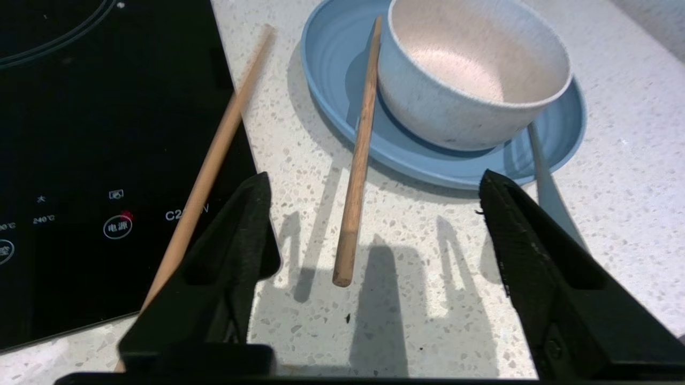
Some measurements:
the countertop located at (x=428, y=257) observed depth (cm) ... 19
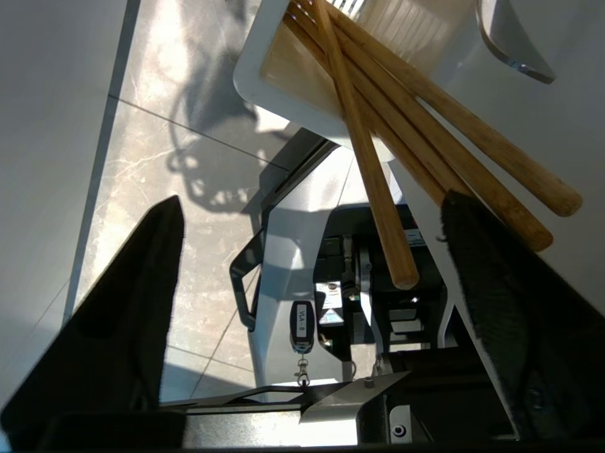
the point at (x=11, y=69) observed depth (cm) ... 36
